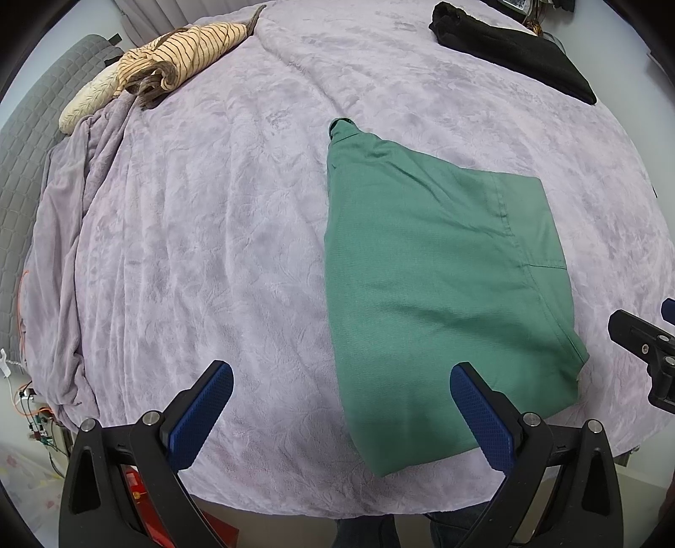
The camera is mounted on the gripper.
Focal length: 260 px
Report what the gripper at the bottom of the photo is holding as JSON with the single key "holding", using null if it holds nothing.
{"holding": null}
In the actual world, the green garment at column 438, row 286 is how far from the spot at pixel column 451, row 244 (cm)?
5cm.
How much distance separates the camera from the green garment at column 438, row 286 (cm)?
24cm.
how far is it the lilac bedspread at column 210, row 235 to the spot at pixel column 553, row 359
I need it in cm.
42cm.
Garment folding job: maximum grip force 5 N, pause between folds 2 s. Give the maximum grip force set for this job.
5 N
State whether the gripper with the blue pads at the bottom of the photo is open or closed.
Open
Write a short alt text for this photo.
Robot gripper above a green garment on a bed
